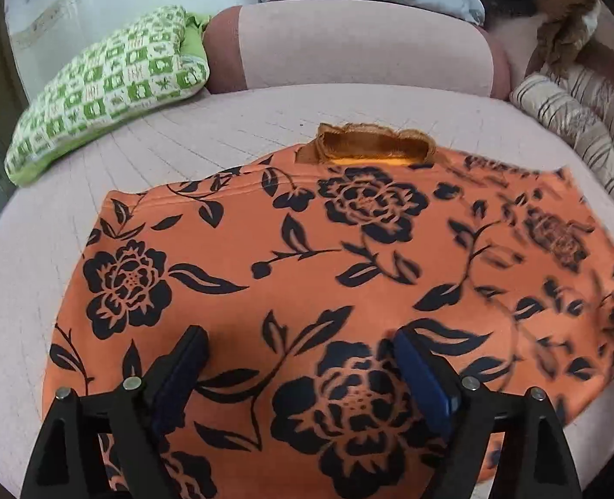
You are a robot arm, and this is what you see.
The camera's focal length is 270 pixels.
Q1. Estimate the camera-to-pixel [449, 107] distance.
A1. about 15.0 in

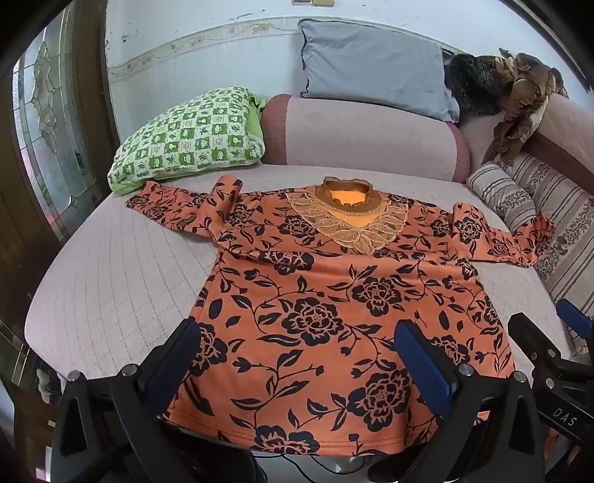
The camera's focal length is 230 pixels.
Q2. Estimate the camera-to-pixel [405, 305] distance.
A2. about 11.2 in

